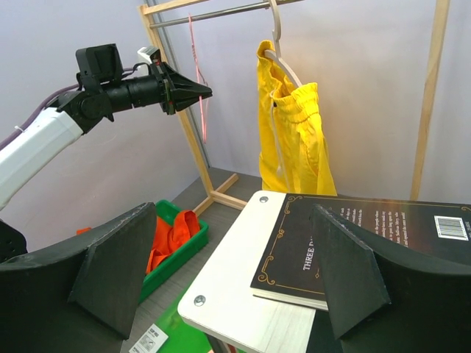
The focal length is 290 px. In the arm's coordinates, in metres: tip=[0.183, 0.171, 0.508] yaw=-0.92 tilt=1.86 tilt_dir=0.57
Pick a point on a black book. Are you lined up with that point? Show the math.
Black book: at (432, 228)
Where the gripper would land if lowered vertically: below the image
Error right in the image ~ 0.167 m
Error up in the image ~ 0.091 m
Image right, in the arm's axes = (cos(yaw), sin(yaw)) = (cos(-0.92), sin(-0.92)) = (0.606, -0.796)
Image up, in the arm's axes = (-sin(yaw), cos(yaw)) = (0.796, 0.606)
Move = error right * image right + error up * image up = 0.167 * (0.606, -0.796) + 0.091 * (0.796, 0.606) = (0.174, -0.078) m
Target = tip + move = (0.183, 0.171) + (0.174, -0.078) = (0.357, 0.093) m
Length of the move = sqrt(0.174**2 + (-0.078)**2) = 0.191 m
Lined up (within 0.02 m)? 0.191 >= 0.02, so no
